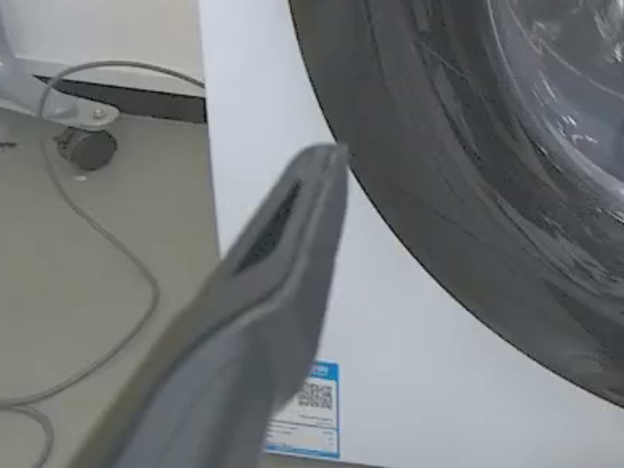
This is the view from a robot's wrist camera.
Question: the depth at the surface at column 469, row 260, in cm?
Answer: 47.2 cm or so.

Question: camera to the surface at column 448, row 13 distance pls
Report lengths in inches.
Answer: Looks like 16.3 in.

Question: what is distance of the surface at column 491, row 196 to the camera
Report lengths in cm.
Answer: Around 44.9 cm.

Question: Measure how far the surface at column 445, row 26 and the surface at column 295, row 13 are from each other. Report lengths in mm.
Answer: roughly 79 mm

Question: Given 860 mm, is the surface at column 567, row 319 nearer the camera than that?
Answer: Yep

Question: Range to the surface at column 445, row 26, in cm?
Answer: Estimated at 41.7 cm.

